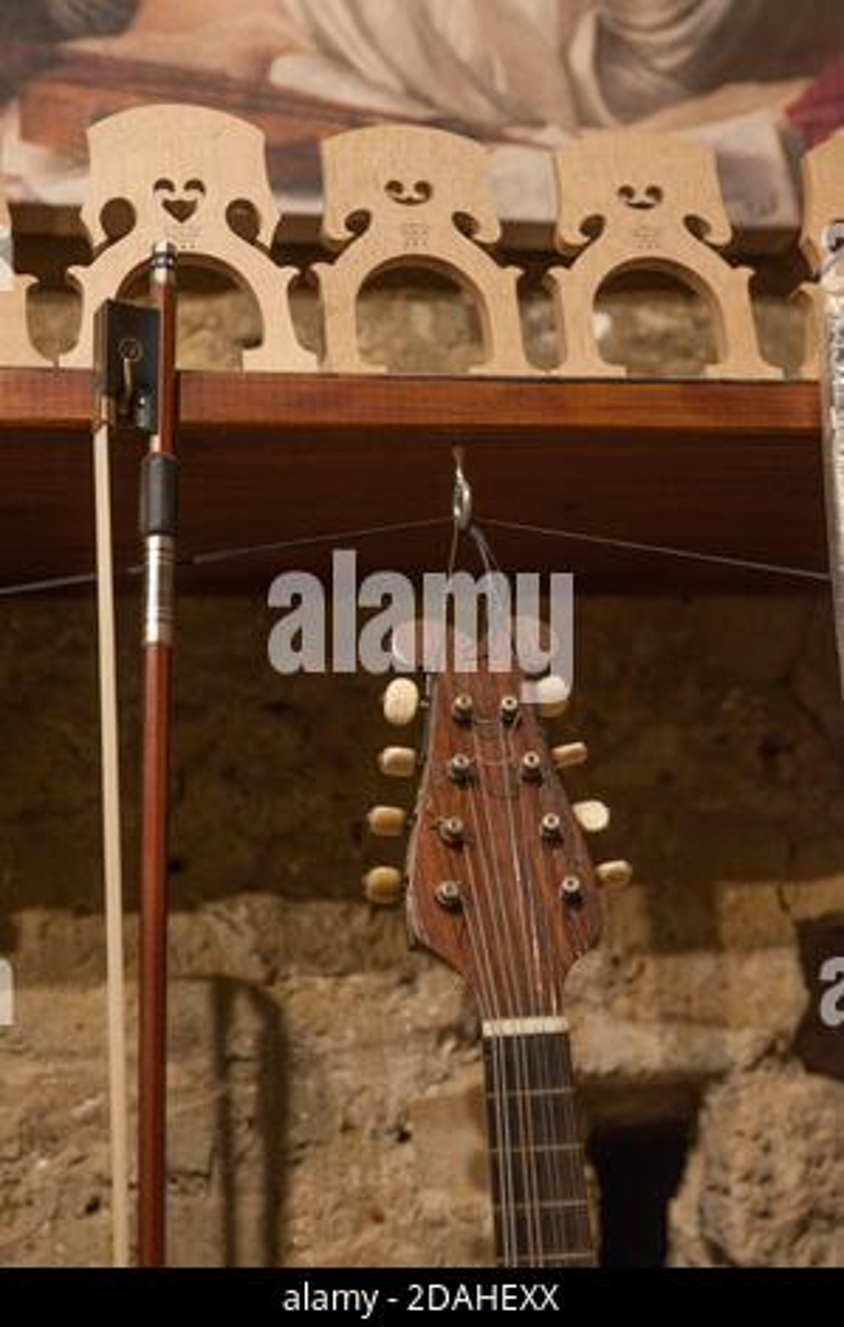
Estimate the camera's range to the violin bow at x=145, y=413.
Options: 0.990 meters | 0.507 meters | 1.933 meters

0.990 meters

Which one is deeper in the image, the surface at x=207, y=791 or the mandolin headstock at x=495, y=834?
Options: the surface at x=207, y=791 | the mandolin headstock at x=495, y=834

the surface at x=207, y=791

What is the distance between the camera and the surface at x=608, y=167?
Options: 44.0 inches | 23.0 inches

44.0 inches

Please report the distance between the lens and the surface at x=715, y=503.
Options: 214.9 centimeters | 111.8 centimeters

111.8 centimeters

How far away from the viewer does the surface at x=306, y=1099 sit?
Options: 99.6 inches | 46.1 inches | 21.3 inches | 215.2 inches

46.1 inches

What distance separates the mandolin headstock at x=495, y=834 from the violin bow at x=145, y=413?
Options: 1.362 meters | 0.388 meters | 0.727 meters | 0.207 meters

0.207 meters

